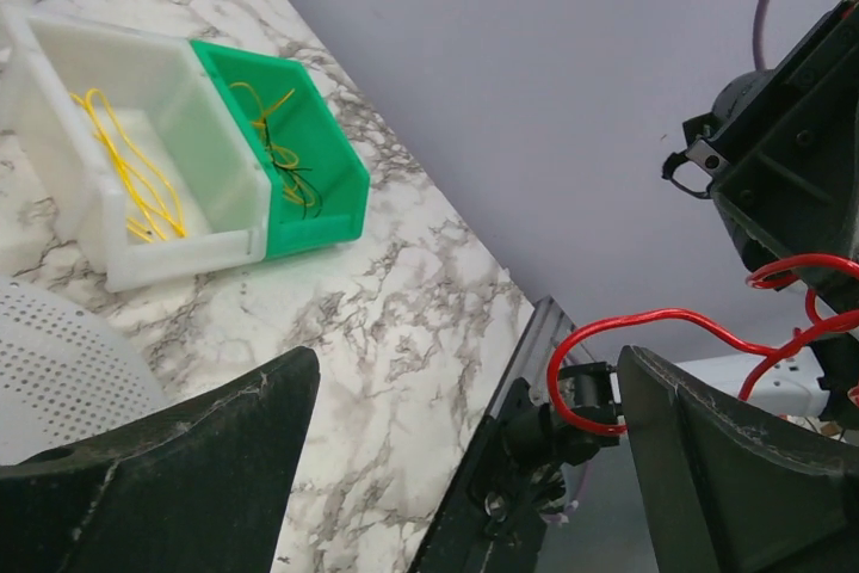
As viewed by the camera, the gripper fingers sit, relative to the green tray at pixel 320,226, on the right.
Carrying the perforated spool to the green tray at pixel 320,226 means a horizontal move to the right in the frame.
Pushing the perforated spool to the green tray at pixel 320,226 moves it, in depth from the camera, farther
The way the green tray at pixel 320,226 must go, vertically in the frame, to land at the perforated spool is down.
